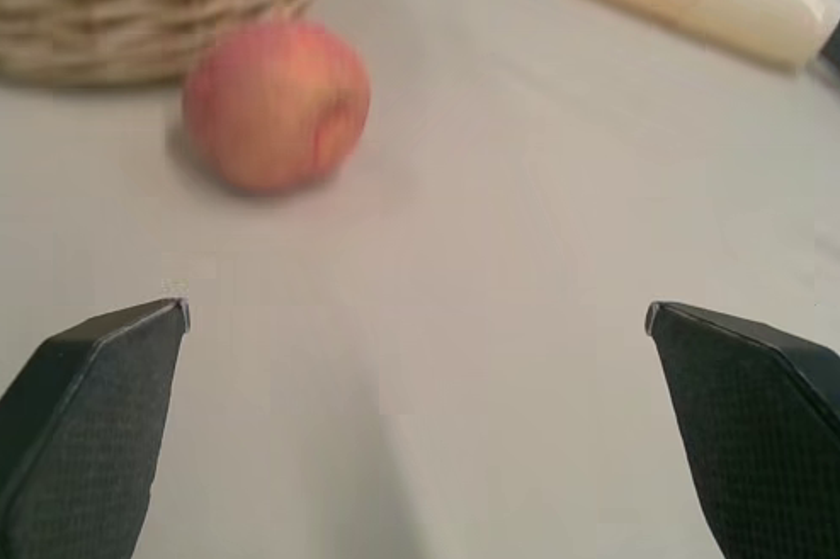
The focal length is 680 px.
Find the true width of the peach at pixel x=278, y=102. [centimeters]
6 cm

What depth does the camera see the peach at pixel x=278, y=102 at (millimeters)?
210 mm

